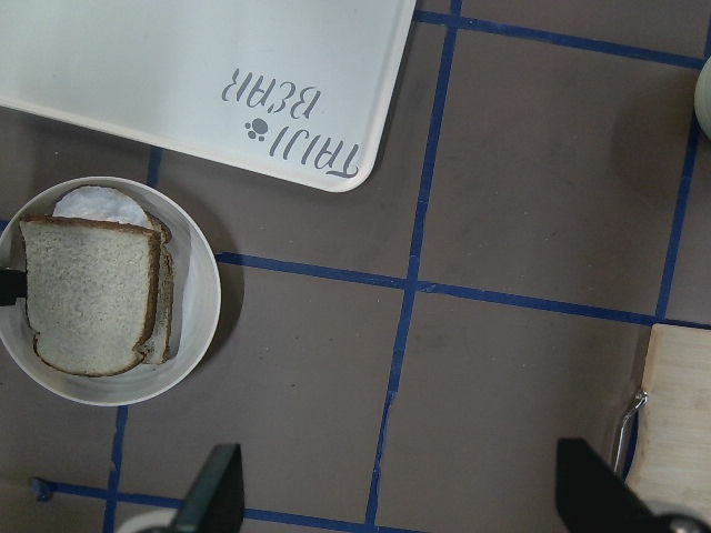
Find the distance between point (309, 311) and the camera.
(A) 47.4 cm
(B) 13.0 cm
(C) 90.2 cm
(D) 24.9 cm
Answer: A
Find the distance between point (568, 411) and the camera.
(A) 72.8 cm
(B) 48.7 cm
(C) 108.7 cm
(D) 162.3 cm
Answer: B
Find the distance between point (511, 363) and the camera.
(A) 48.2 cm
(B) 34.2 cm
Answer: A
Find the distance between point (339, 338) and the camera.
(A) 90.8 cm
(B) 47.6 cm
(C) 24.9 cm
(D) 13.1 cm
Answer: B
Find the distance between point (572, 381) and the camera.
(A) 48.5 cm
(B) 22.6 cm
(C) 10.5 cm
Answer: A
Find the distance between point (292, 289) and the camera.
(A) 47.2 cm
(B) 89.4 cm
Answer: A
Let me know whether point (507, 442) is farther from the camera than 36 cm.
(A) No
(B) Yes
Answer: B
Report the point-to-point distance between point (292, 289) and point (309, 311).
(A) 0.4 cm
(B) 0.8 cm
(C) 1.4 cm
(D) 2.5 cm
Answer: D
